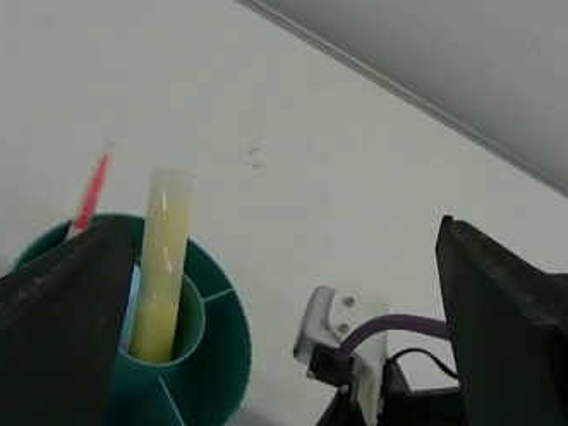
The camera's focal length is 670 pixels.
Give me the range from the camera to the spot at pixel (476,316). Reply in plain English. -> It's 4.7 inches away.
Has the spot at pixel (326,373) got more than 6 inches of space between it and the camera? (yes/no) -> yes
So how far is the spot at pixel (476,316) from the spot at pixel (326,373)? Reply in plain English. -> Roughly 10.3 inches in a straight line.
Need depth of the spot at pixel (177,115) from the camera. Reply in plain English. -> Somewhere near 24.3 inches.
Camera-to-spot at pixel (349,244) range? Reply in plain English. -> 25.5 inches from the camera.
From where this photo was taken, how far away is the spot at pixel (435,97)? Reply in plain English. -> It's about 36.9 inches away.
